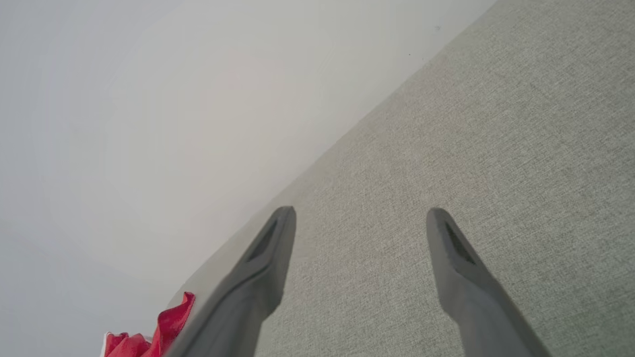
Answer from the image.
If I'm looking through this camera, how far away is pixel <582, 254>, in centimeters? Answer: 14.3 centimeters
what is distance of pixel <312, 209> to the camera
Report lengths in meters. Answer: 0.378 meters
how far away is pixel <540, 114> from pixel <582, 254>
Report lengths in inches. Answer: 3.9 inches
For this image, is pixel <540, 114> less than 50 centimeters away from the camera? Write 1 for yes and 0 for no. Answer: 1
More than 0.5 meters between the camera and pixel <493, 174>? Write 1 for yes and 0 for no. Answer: 0
